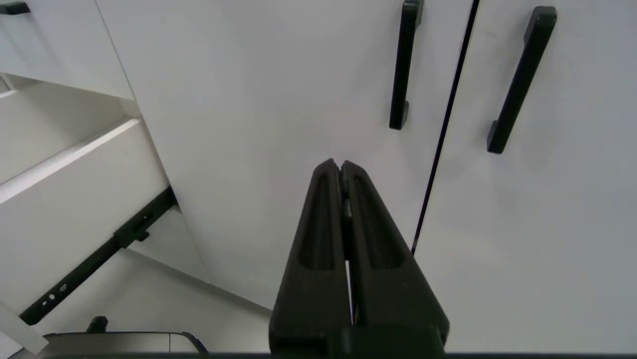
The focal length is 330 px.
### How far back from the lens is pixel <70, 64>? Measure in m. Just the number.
0.456

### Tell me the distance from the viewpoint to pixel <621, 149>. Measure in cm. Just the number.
23.0

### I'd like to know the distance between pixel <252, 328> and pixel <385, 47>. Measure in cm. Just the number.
67.3

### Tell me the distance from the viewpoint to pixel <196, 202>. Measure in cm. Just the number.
53.2

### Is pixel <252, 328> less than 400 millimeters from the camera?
no

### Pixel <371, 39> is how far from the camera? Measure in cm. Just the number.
25.7

